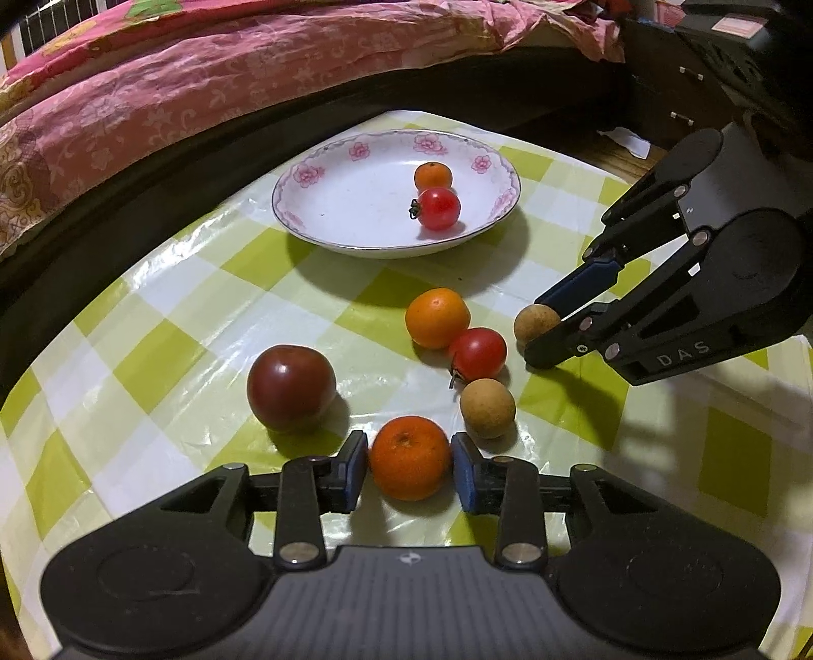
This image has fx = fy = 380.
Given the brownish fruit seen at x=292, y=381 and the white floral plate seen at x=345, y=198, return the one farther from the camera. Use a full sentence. Comparing the white floral plate seen at x=345, y=198 and the brownish fruit seen at x=292, y=381, the more distant object is the white floral plate.
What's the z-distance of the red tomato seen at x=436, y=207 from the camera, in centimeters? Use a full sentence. The red tomato seen at x=436, y=207 has a depth from the camera of 23.3 cm.
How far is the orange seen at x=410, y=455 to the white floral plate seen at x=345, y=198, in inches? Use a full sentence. The real-world distance between the orange seen at x=410, y=455 and the white floral plate seen at x=345, y=198 is approximately 8.8 in.
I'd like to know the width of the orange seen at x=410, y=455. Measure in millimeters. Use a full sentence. To grasp the orange seen at x=410, y=455, the gripper must open about 30 mm.
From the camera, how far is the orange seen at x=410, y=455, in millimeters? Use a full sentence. The orange seen at x=410, y=455 has a depth from the camera of 134 mm.
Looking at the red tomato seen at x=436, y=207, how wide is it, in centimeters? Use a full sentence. To grasp the red tomato seen at x=436, y=207, the gripper must open about 3.0 cm.
